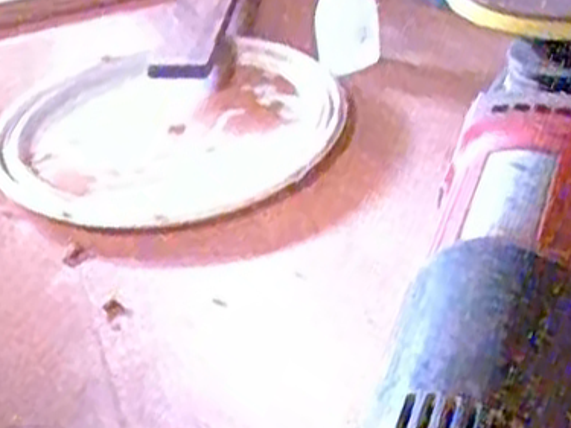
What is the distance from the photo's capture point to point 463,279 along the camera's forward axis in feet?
1.066

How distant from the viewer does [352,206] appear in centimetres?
46.3

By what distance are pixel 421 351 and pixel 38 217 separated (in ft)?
0.759

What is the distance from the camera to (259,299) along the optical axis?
42.8 cm

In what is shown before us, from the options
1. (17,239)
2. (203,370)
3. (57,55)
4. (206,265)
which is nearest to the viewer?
(203,370)

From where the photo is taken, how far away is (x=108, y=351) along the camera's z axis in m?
0.406

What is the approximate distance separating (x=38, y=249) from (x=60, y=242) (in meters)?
0.011

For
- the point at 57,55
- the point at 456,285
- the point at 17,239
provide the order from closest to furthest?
the point at 456,285 → the point at 17,239 → the point at 57,55

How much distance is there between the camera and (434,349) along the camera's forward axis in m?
0.309

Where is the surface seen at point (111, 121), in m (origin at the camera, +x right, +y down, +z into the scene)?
(-0.090, -0.048, 0.548)

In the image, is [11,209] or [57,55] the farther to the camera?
[57,55]

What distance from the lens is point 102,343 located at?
41.2 centimetres

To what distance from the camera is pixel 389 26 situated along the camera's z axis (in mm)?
615

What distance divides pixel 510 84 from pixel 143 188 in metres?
0.177

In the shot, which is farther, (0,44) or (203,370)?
(0,44)

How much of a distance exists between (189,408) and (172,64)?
23.5 centimetres

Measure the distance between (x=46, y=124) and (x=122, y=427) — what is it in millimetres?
231

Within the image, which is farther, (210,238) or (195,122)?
(195,122)

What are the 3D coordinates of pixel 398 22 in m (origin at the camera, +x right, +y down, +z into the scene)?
(0.065, -0.110, 0.598)

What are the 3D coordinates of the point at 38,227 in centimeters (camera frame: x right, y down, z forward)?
(-11.2, 0.6, 48.0)

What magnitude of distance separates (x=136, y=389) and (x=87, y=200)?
0.120 m

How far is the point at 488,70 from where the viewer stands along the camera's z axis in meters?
0.453

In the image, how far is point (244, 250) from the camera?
45.7 cm
